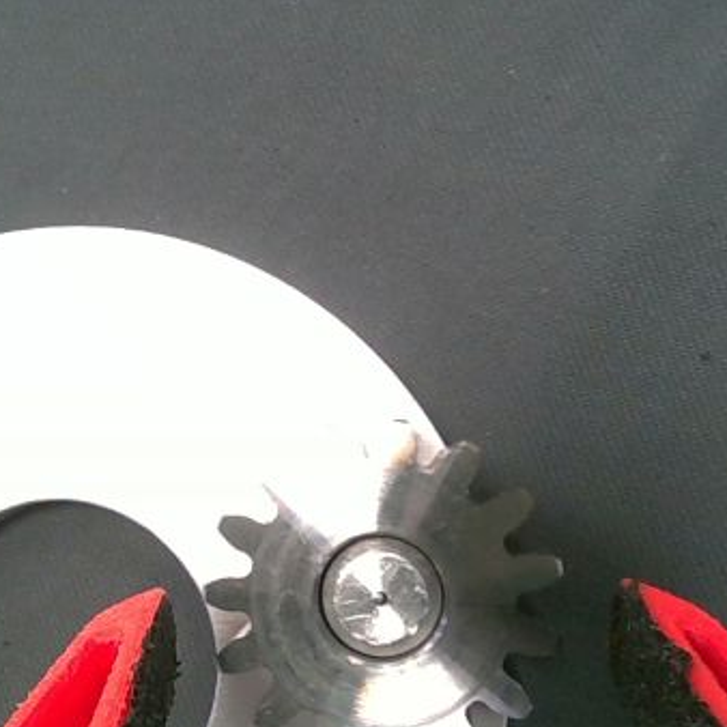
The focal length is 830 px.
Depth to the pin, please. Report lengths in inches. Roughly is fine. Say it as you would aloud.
four inches
